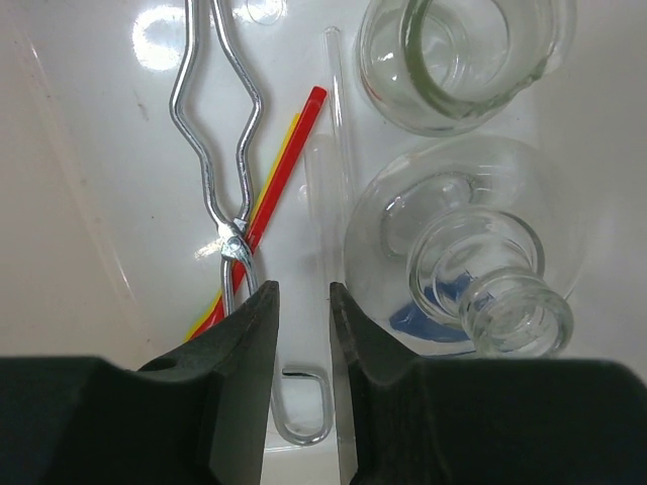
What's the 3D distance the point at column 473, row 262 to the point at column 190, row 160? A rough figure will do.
Approximately 12 centimeters.
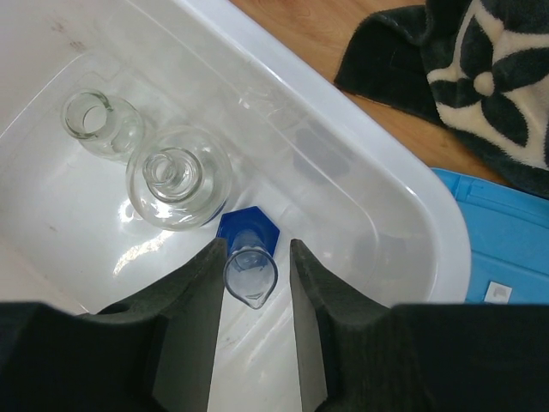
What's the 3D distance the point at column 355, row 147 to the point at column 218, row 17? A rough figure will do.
Approximately 7 centimeters.
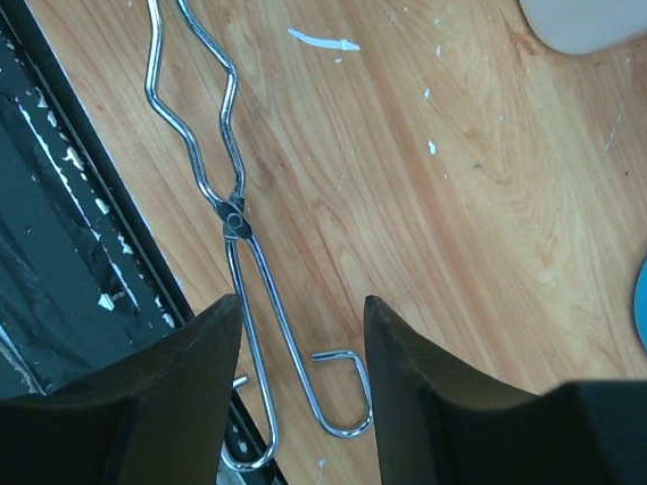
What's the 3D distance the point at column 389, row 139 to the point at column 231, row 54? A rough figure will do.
Approximately 8 centimeters.
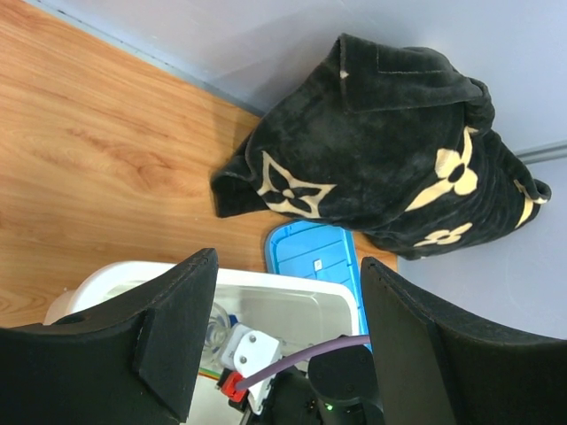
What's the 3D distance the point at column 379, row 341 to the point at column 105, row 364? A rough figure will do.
Approximately 8 centimeters.
